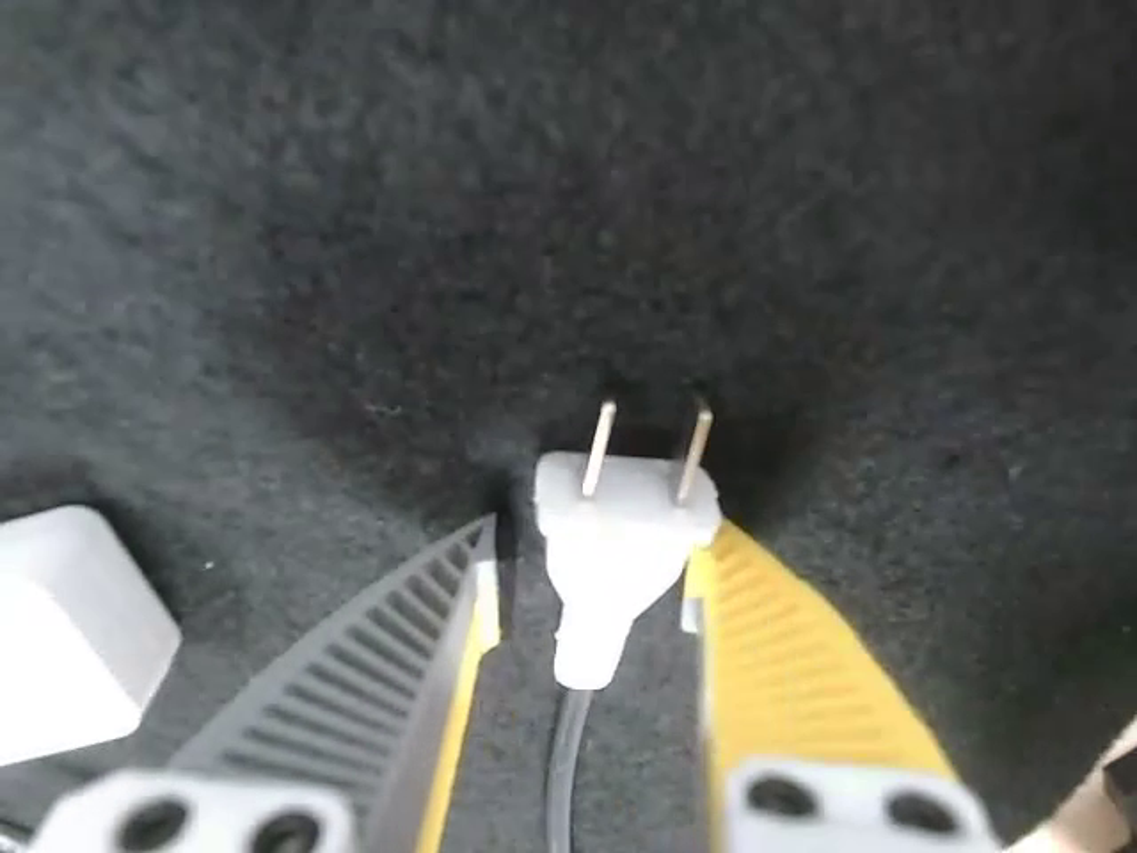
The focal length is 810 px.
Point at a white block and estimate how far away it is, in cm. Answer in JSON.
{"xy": [63, 640], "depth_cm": 12.6}
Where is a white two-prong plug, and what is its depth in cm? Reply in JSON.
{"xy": [622, 534], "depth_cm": 11.7}
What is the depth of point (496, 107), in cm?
10.2
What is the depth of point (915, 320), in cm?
11.8
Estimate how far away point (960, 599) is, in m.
0.148
